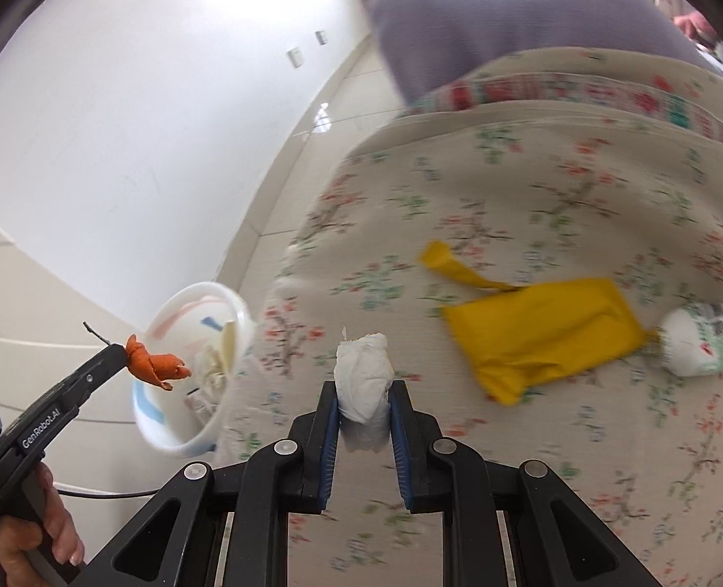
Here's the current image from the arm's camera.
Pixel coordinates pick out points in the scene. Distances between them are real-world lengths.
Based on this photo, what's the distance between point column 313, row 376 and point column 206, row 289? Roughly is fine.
0.19 metres

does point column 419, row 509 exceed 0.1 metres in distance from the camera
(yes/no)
no

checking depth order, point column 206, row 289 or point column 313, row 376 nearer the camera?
point column 313, row 376

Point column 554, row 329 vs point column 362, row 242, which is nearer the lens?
point column 554, row 329

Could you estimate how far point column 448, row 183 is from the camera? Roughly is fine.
0.21 metres

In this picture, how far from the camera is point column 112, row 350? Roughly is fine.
0.16 metres

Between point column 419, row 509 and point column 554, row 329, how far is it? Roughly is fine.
0.13 metres

